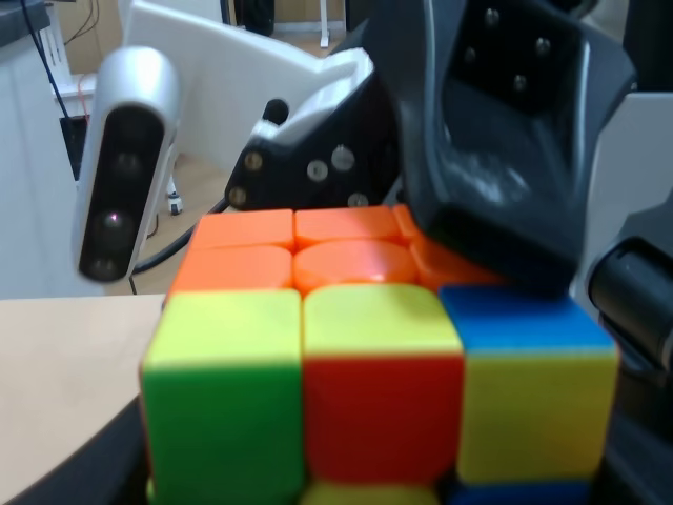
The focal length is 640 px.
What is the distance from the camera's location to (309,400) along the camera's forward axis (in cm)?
7.7

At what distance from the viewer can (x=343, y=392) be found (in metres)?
0.076

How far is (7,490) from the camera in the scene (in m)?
0.488

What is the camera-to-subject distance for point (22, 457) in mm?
515

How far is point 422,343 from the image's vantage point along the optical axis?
7.6 centimetres

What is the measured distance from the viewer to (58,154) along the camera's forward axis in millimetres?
1092

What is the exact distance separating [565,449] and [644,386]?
0.386 m

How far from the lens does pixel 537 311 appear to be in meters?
0.082

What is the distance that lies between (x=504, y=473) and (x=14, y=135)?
1.005 metres

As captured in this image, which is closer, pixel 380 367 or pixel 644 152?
pixel 380 367

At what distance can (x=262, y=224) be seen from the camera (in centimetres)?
11.5

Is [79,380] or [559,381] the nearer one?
[559,381]

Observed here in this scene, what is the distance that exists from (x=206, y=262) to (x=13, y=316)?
0.667 meters

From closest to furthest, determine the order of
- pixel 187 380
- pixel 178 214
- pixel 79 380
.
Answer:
pixel 187 380 → pixel 79 380 → pixel 178 214

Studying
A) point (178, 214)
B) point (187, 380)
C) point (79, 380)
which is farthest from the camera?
point (178, 214)

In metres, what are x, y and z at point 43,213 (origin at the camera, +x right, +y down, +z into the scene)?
(-0.464, -0.064, 1.014)

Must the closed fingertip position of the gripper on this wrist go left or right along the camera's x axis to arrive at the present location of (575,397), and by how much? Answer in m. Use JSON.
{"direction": "right", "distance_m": 0.024}

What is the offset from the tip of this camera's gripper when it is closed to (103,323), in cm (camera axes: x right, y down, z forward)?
(-24.8, 4.4, 54.8)

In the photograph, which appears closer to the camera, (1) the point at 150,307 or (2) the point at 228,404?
(2) the point at 228,404

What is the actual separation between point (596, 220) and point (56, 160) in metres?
0.851

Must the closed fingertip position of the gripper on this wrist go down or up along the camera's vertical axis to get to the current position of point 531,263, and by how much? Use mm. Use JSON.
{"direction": "up", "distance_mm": 27}

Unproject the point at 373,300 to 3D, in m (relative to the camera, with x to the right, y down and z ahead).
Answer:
(0.005, 0.006, 0.087)

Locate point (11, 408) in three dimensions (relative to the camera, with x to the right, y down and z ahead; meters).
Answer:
(-0.284, 0.134, 0.560)

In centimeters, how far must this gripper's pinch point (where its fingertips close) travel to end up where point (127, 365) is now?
53.6

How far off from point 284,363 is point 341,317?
11 mm

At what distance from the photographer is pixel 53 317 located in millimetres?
678
